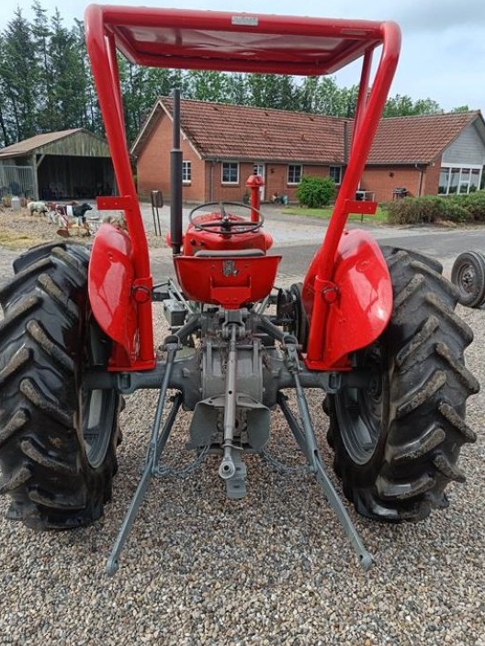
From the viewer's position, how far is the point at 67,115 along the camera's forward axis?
46.2 meters

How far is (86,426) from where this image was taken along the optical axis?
9.02 ft

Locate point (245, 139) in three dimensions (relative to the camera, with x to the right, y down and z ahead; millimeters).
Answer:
(115, -6568, 19342)

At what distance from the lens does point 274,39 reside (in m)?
2.32

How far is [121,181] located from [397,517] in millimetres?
1750

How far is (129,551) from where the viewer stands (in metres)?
2.30

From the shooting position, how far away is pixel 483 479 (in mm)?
2975

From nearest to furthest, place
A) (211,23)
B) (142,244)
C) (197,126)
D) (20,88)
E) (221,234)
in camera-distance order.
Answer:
(211,23) → (142,244) → (221,234) → (197,126) → (20,88)

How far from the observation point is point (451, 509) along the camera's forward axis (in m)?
2.68

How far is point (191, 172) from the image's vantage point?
2178cm

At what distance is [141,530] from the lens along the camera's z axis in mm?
2432

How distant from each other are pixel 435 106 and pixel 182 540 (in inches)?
3321

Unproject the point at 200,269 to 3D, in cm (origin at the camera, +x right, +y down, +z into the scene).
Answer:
(-20, -26, 261)

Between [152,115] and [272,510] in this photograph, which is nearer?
[272,510]

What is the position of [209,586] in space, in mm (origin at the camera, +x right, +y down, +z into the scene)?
(-126, 1022, 2123)

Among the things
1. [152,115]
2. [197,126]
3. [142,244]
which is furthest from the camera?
[152,115]

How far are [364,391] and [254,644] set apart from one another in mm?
1363

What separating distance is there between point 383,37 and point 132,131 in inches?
1821

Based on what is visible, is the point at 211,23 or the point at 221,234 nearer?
the point at 211,23

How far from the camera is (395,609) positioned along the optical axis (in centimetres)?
204

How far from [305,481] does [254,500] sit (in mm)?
318

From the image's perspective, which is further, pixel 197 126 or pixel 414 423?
pixel 197 126

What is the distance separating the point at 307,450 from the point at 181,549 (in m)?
0.69
